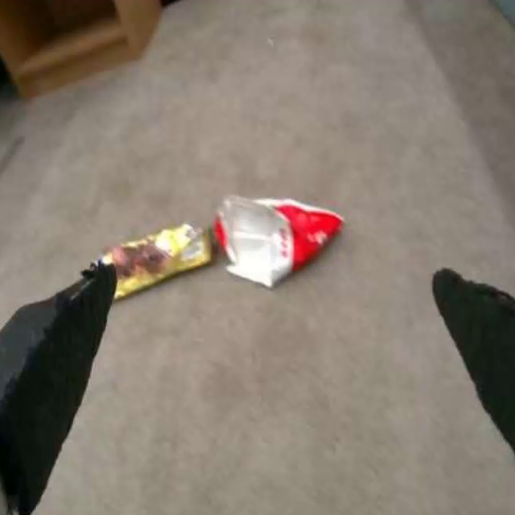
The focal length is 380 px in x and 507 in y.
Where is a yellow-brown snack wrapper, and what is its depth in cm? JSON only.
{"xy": [148, 260], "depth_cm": 54.4}
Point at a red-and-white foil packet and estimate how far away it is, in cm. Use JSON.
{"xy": [270, 237], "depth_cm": 45.7}
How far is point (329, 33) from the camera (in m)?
0.807
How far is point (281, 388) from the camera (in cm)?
38.7
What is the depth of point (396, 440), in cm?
32.9
